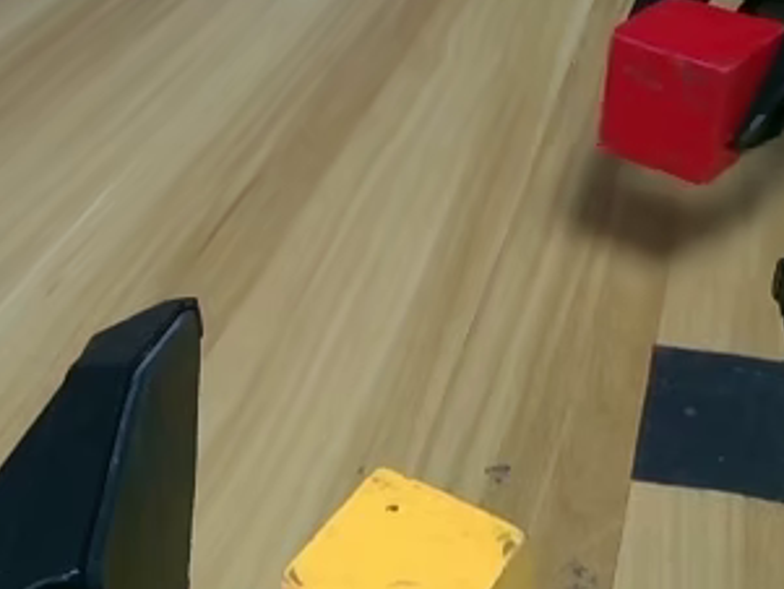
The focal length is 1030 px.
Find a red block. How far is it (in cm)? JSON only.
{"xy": [691, 61], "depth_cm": 29.6}
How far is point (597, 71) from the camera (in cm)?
46.6
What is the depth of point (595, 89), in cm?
45.3
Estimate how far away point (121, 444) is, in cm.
9.0
